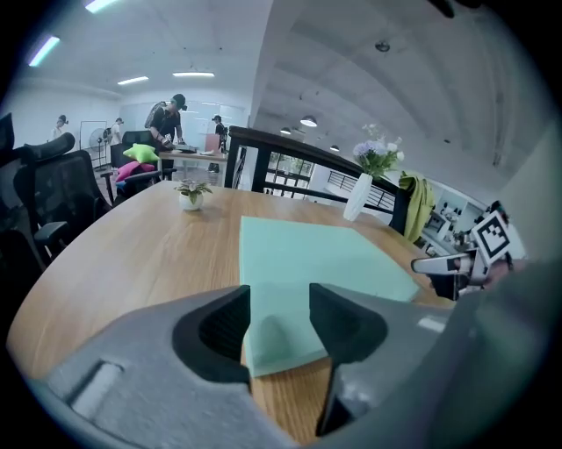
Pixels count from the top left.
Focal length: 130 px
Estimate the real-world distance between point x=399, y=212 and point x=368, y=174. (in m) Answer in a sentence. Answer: distance from point x=399, y=212 to point x=368, y=174 is roughly 0.656 m
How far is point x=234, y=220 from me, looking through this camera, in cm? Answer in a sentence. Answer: The estimated depth of point x=234, y=220 from the camera is 31.8 cm.
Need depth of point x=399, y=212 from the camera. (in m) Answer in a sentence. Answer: In camera coordinates, point x=399, y=212 has a depth of 0.813 m.
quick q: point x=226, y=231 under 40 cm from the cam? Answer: Yes.
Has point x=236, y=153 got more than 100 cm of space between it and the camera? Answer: No.
